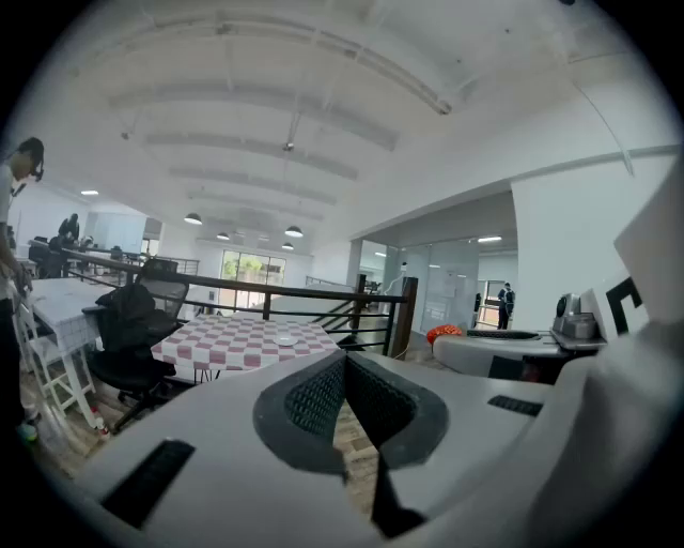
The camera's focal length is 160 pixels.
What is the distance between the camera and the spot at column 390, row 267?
Roughly 493.9 cm from the viewpoint.
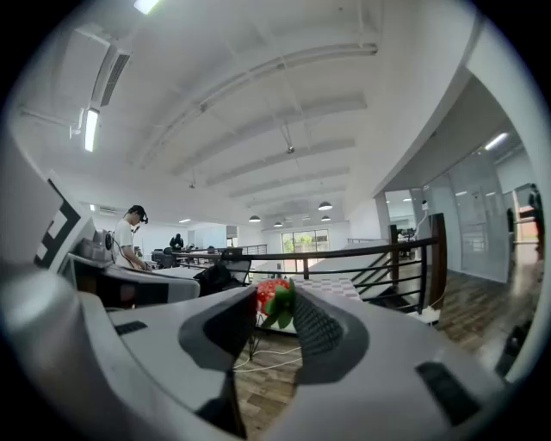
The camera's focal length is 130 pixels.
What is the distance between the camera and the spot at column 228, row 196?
Roughly 597.7 cm from the viewpoint.
